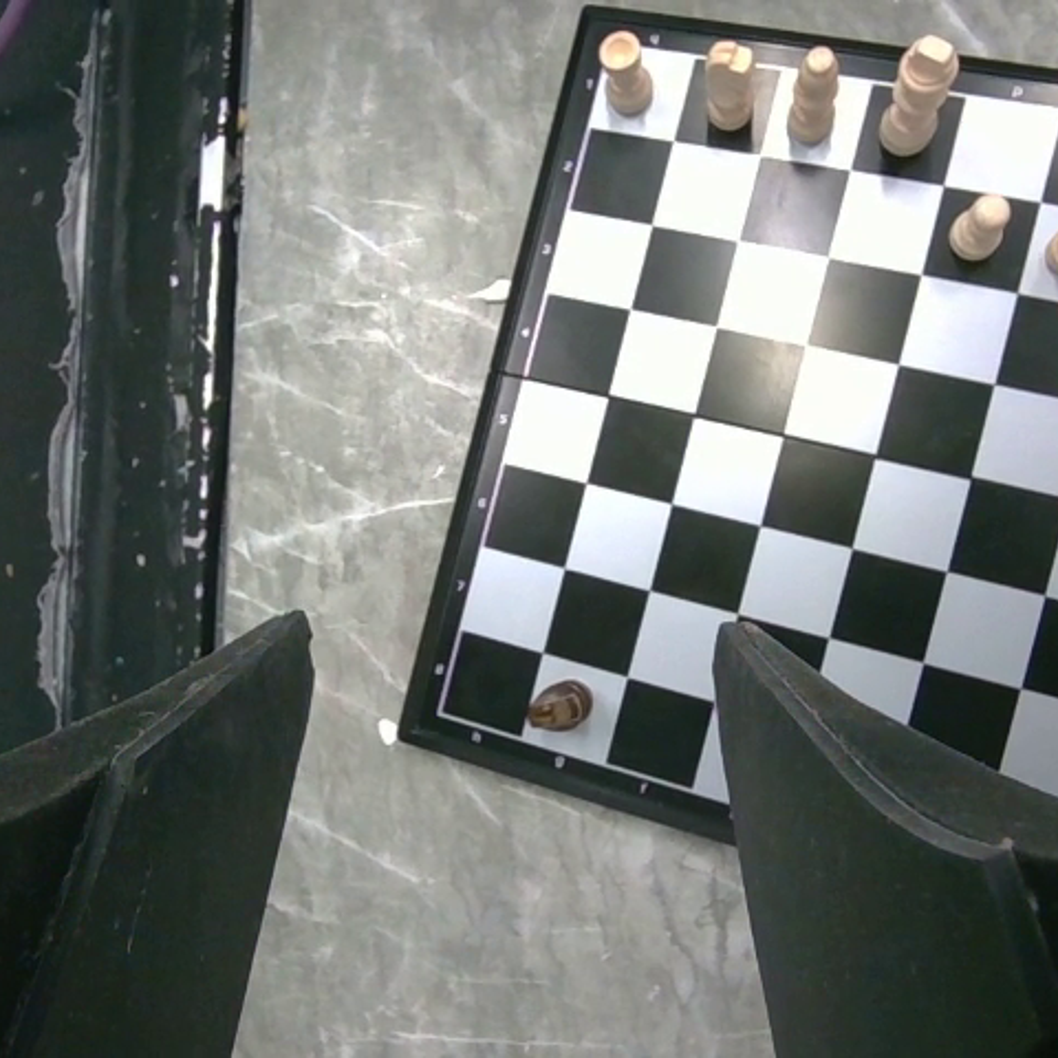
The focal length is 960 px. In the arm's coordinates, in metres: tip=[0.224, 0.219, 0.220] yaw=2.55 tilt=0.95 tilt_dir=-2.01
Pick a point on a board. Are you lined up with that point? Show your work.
Board: at (977, 468)
Where the gripper would land if lowered straight down: (641, 611)
Error right in the picture: about 0.112 m
Error up in the picture: about 0.049 m
Picture right, in the arm's axes = (cos(yaw), sin(yaw)) = (cos(2.55), sin(2.55)) = (-0.830, 0.558)
Picture up, in the arm's axes = (-sin(yaw), cos(yaw)) = (-0.558, -0.830)
Move = error right * picture right + error up * picture up = 0.112 * (-0.830, 0.558) + 0.049 * (-0.558, -0.830) = (-0.120, 0.022) m
Goal = tip + move = (0.224, 0.219) + (-0.120, 0.022) = (0.104, 0.241) m
Length of the move = sqrt((-0.120)^2 + 0.022^2) = 0.122 m
Lined up (within 0.02 m)? 0.122 >= 0.02, so no
